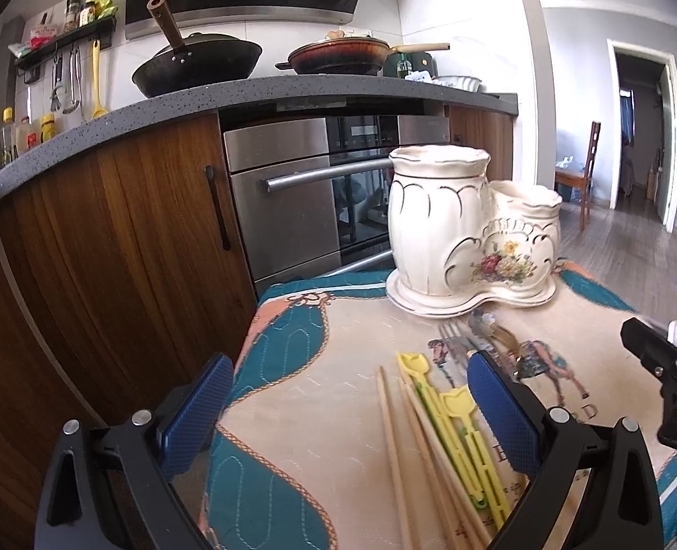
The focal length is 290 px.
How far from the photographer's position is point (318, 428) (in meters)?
0.179

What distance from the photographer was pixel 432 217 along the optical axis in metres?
0.207

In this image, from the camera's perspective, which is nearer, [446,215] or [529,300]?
[446,215]

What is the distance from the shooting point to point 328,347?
0.251 metres

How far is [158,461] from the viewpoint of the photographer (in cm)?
5.4

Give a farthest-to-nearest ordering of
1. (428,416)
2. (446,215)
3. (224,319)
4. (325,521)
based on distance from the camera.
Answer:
(224,319) → (446,215) → (428,416) → (325,521)

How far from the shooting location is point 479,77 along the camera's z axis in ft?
2.913

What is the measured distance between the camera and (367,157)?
59.7cm

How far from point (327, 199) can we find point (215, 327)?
1.135 ft

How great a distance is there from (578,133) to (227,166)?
146.05 inches

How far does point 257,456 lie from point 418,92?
0.726 metres

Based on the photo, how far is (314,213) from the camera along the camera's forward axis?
1.904 feet

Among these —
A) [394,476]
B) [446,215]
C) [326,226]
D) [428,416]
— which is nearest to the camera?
[394,476]

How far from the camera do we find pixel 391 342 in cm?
24.9

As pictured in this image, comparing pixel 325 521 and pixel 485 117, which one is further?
pixel 485 117

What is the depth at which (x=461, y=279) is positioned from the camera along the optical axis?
0.231 metres

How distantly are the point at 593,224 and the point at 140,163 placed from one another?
290.5cm

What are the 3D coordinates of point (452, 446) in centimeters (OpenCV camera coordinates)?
(7.0, 10.6, 14.7)

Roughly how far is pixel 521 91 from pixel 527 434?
1200 mm

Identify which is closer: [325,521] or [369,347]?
[325,521]

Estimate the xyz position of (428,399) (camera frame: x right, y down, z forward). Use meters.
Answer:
(0.062, 0.087, 0.182)

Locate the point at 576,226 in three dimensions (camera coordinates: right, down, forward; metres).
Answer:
(1.947, -0.406, 1.770)

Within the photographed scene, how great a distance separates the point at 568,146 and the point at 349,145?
3465mm
